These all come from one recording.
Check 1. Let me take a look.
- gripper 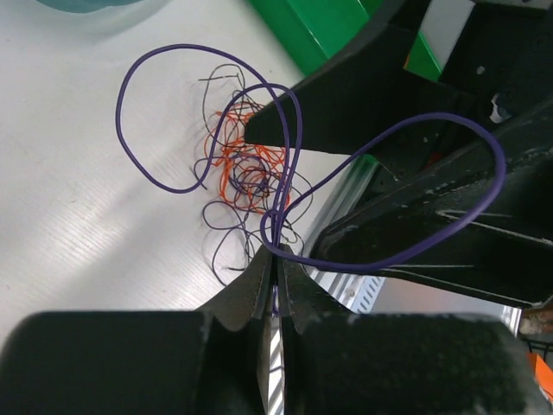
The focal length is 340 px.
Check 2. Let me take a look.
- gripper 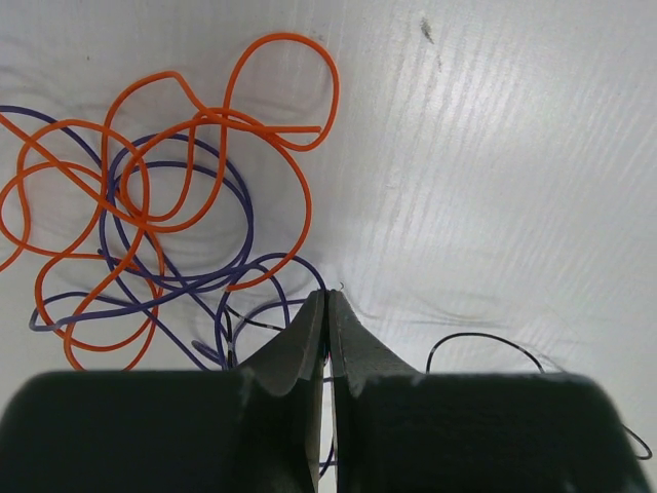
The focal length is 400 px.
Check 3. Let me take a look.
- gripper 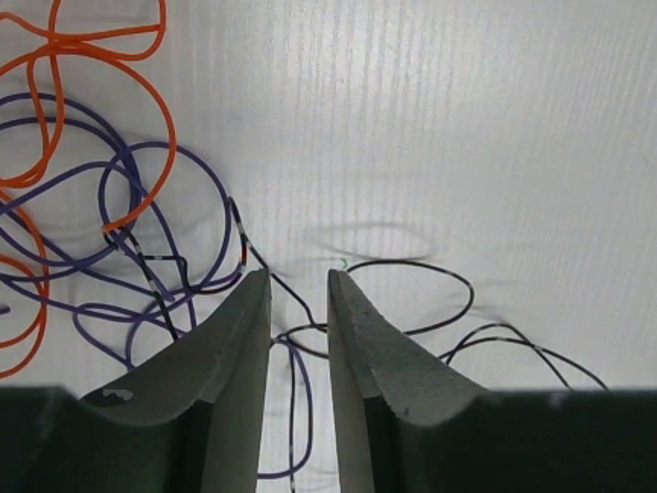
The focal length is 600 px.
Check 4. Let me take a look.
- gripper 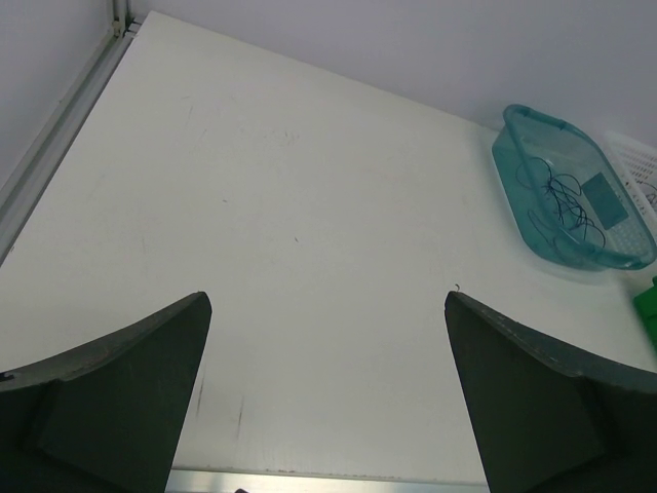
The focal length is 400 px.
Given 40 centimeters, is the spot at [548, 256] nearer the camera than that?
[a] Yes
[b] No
b
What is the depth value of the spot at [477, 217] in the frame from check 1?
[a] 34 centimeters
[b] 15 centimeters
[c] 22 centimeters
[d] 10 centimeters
d
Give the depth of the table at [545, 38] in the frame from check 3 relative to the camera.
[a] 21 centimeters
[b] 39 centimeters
a
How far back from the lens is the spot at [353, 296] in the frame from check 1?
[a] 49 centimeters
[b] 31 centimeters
a
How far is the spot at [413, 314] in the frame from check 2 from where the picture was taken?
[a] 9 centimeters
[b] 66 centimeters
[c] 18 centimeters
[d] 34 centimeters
c
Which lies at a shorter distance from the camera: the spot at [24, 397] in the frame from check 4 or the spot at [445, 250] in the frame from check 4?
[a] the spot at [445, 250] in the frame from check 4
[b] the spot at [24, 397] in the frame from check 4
b
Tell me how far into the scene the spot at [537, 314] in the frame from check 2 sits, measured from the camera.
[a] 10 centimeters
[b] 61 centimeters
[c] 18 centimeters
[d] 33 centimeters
c
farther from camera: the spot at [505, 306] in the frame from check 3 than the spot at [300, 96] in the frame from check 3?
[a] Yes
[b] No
a
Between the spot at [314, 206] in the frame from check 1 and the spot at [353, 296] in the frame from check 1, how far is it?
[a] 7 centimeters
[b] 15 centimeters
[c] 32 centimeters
b
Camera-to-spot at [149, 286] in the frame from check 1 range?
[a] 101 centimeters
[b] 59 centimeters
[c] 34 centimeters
c
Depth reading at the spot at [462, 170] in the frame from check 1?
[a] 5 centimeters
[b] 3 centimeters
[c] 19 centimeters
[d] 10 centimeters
d
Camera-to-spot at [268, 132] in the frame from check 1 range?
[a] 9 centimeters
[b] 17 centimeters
b
